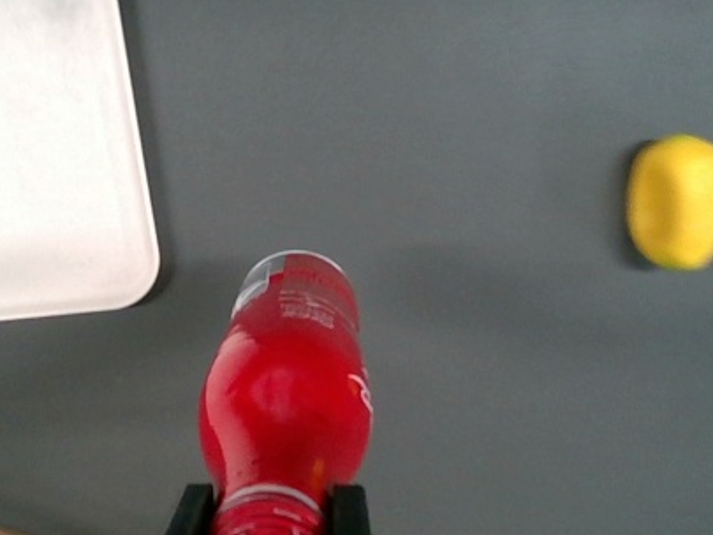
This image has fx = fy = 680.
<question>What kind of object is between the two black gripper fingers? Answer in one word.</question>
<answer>Bottle</answer>
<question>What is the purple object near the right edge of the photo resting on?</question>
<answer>The object near the right edge is actually yellow, and it rests on a plain grey surface.</answer>
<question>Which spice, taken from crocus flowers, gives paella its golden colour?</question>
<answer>Saffron</answer>
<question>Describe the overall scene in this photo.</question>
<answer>A gripper's dark fingers are at the neck of a red bottle above a plain grey surface. A white, tray-like object with a rounded corner is at the upper left, and a rounded yellow object sits at the right edge.</answer>
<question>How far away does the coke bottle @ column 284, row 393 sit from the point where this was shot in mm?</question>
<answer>approx. 173 millimetres</answer>
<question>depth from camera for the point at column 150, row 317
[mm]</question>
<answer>approx. 429 millimetres</answer>
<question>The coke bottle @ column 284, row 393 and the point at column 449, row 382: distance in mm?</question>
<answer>approx. 306 millimetres</answer>
